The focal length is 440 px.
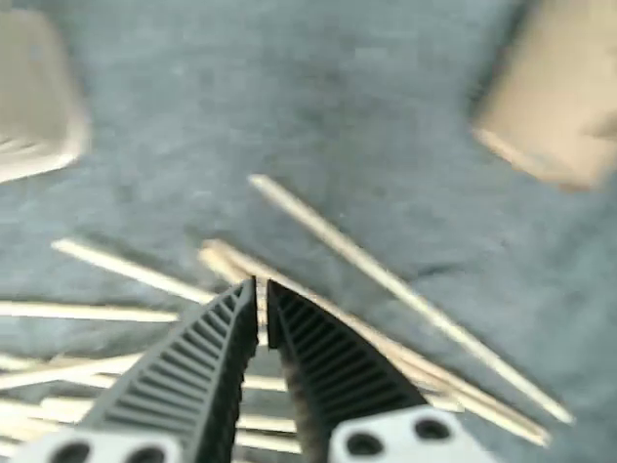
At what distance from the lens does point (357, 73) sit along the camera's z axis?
0.701 feet

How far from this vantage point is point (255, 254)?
216 mm

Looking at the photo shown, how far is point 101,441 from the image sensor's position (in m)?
0.071

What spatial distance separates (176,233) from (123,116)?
0.062m

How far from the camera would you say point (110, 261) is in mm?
212

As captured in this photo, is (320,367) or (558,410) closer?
(320,367)

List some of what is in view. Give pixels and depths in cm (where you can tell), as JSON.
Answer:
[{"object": "basket", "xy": [36, 96]}, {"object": "chopsticks", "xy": [113, 316], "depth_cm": 21.5}, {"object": "single chopstick", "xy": [387, 276], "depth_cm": 21.6}]

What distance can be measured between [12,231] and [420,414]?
216mm

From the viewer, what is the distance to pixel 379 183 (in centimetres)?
21.6

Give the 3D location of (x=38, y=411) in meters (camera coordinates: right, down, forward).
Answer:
(-0.132, 0.088, 0.214)

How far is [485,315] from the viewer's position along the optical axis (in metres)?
0.219

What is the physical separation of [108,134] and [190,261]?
0.073 meters

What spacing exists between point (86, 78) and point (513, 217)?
217 mm

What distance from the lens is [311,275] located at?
0.711ft

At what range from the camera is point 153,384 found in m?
0.089

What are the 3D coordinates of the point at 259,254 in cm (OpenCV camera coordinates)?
(-2.4, 1.1, 21.6)

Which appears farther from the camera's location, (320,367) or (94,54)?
(94,54)
